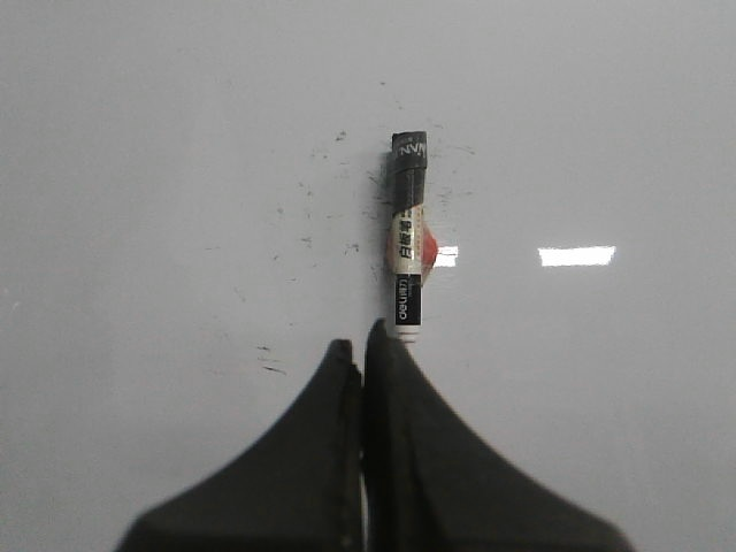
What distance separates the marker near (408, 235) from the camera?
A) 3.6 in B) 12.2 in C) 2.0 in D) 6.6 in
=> B) 12.2 in
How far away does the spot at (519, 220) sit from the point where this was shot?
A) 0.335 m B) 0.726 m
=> A) 0.335 m
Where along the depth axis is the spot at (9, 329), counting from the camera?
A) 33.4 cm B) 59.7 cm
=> A) 33.4 cm
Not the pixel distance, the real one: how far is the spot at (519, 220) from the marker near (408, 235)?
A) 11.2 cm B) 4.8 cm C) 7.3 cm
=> C) 7.3 cm
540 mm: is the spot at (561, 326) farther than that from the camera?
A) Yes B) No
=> B) No
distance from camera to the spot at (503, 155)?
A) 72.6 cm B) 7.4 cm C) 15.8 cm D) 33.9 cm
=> D) 33.9 cm
